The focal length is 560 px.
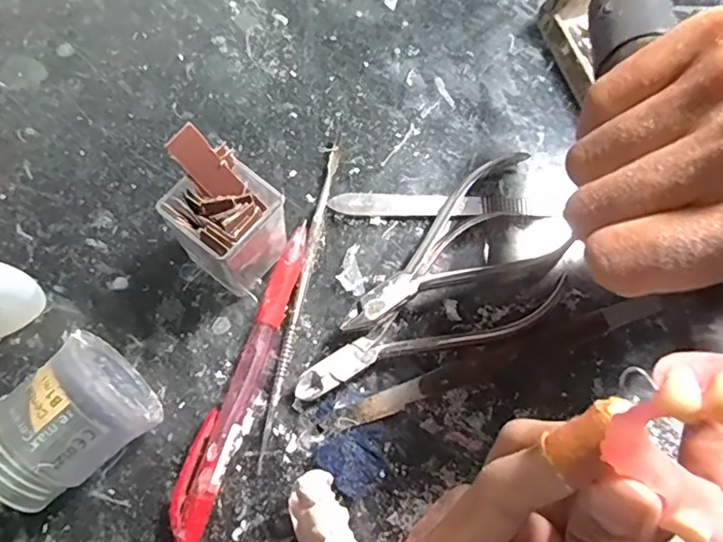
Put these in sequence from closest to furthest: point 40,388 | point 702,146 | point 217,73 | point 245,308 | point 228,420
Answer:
point 702,146
point 40,388
point 228,420
point 245,308
point 217,73

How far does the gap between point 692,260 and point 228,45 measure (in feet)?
0.787

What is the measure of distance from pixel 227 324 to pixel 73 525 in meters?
0.094

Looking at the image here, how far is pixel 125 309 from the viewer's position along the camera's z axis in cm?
24.1

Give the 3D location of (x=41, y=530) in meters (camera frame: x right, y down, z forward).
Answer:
(-0.121, 0.098, 0.211)

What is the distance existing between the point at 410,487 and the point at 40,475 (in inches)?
5.18

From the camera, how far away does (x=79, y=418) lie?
187 millimetres

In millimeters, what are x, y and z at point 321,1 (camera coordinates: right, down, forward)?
(-22, -145, 301)

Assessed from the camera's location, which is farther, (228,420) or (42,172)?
(42,172)

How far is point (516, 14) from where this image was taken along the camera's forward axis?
30.3cm

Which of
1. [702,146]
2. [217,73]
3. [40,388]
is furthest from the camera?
[217,73]

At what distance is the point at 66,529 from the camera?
21.2cm

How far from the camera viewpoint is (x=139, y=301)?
0.793 feet

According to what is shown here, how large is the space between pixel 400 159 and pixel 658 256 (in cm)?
14.8

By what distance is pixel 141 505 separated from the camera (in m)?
0.215

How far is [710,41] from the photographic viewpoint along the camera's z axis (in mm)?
146

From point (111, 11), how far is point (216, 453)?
9.20 inches

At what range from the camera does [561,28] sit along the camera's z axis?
285 millimetres

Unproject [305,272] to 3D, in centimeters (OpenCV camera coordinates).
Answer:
(-2.4, 0.1, 24.4)

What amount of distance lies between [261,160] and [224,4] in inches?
3.80

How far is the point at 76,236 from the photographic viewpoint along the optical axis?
0.825 ft

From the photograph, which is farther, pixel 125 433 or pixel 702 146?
pixel 125 433

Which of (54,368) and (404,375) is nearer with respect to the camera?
(54,368)
